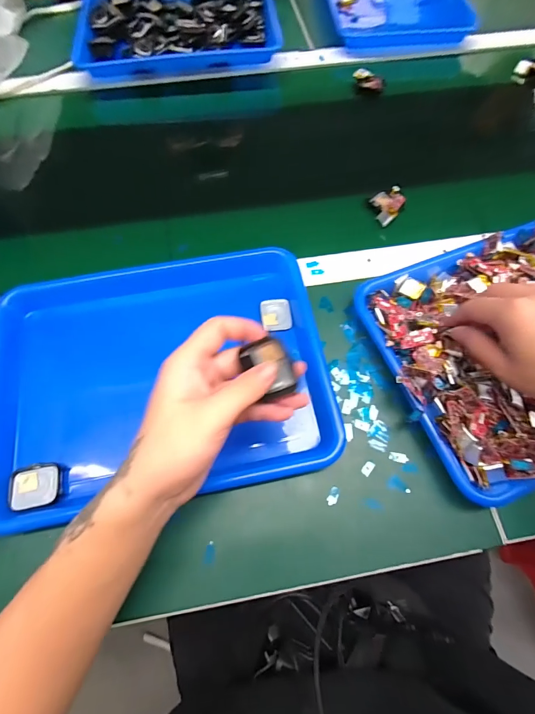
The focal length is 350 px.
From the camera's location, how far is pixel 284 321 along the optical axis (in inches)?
15.62

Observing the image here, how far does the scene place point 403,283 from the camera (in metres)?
0.389

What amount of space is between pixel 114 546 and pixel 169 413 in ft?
0.295

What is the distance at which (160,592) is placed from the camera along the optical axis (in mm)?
293

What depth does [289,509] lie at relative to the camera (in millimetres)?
332

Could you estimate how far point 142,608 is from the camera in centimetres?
28.4

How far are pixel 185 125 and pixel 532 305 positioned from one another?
815mm

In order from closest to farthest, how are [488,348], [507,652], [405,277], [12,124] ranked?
1. [488,348]
2. [405,277]
3. [12,124]
4. [507,652]

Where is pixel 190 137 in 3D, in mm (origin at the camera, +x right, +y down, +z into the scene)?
(-179, -509, 812)

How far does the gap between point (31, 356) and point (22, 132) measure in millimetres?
511

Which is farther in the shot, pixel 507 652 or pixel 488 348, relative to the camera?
pixel 507 652

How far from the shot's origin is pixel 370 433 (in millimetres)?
353

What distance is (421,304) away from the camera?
38.5 cm

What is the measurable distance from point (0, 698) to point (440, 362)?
16.03 inches

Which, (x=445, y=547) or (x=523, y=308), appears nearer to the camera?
(x=523, y=308)

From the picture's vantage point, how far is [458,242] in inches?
17.07

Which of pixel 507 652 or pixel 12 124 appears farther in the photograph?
pixel 507 652

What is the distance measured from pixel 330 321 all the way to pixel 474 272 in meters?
0.170

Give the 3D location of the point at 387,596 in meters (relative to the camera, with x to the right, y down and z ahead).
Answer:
(0.149, 0.298, 0.436)

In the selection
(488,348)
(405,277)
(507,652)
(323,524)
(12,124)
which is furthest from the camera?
(507,652)

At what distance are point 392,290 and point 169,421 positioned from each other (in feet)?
0.940

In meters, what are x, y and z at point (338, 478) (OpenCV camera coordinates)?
(0.069, 0.118, 0.340)

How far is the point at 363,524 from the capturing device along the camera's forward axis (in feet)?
1.066
